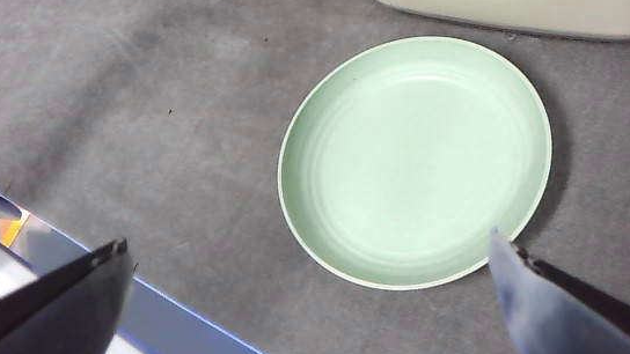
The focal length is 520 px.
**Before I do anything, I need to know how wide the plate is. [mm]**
roughly 194 mm

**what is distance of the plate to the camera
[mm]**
Somewhere near 387 mm.

